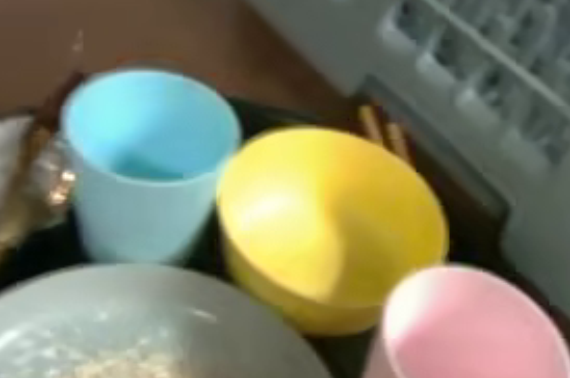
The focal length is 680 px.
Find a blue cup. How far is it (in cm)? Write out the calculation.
Position in the image: (152, 129)
Endpoints: (150, 71), (150, 262)
Size in the image = 262 - 71 = 191 px
Real size ≈ 9.1 cm
Depth = focal length × real size / size in the image = 680 × 9.1 / 191 = 32.4 cm
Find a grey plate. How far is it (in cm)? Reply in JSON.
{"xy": [92, 312], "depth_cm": 30.6}
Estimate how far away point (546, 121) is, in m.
0.390
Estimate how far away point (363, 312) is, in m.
0.319
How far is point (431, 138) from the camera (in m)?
0.449
